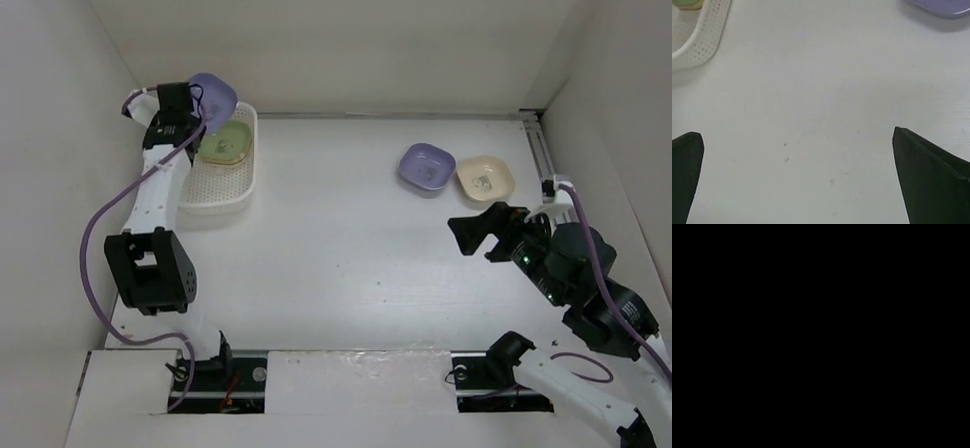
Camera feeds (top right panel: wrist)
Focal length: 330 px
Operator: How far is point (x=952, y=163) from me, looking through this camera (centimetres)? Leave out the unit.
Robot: 10.1
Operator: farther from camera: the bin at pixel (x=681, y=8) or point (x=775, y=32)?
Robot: bin at pixel (x=681, y=8)
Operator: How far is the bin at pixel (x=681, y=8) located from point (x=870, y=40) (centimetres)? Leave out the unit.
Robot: 49.3
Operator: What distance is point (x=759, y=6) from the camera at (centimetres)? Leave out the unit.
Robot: 70.9
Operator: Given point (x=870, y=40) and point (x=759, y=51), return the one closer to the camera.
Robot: point (x=870, y=40)
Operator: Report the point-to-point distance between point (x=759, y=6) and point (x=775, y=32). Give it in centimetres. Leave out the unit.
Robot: 9.5
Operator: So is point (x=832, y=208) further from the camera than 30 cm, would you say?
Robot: Yes.
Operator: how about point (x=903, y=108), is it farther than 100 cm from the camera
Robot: No.
